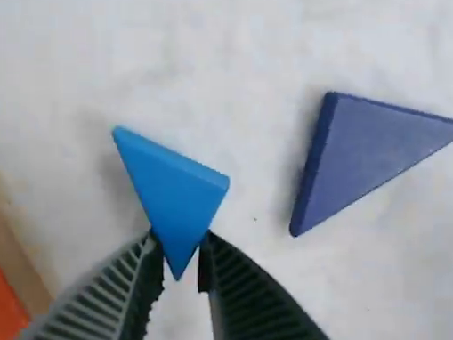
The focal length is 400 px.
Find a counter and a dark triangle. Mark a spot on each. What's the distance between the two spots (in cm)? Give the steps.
Counter: at (174, 38), depth ≈ 11.1 cm
Dark triangle: at (365, 158), depth ≈ 12.1 cm
Difference across the image ≈ 6.5 cm
Depth difference = 12.1 − 11.1 = 1.0 cm
Total distance = √(difference across the image² + depth difference²) = √(6.5² + 1.0²) = 6.6 cm
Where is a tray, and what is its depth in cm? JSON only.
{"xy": [0, 220], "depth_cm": 12.4}
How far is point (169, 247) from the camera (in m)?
0.12
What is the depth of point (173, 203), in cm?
11.5
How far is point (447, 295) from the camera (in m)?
0.14
